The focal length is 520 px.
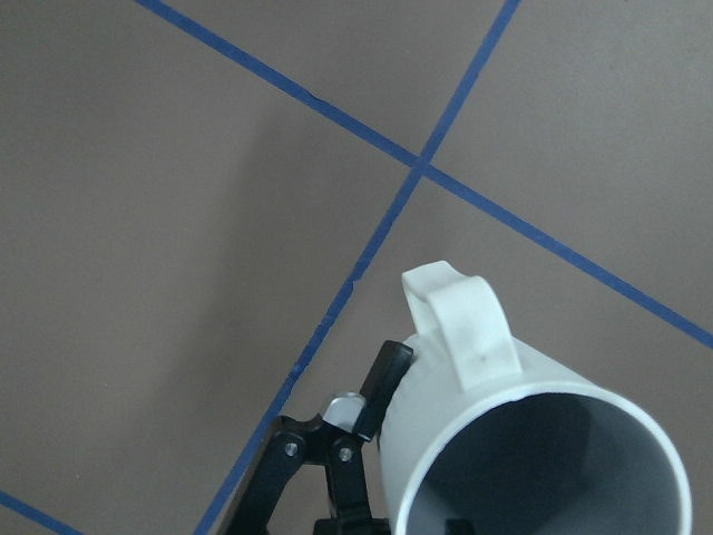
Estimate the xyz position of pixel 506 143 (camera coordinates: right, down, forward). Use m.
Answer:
(0.114, -0.098, 0.397)

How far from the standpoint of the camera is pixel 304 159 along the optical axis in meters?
0.40

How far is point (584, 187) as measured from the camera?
0.40 m

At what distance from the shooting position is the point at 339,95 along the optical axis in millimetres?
392

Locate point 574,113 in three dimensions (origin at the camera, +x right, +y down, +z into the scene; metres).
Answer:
(0.166, -0.120, 0.396)

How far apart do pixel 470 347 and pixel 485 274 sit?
0.24 metres

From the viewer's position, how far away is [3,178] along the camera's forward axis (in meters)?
0.39

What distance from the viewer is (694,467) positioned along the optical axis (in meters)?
0.42

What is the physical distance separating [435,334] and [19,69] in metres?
0.38

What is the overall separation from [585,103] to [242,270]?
293 mm

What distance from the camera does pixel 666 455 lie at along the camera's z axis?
0.587 ft

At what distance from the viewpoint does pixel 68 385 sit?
0.40 m

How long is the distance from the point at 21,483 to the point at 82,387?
0.09 meters

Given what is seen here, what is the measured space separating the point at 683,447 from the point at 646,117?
26.6 centimetres

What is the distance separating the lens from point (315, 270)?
401mm

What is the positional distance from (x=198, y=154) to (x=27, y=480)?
0.29m

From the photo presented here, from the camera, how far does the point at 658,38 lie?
39.3 centimetres

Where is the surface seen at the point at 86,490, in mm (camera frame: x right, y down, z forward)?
(-215, 175, 411)
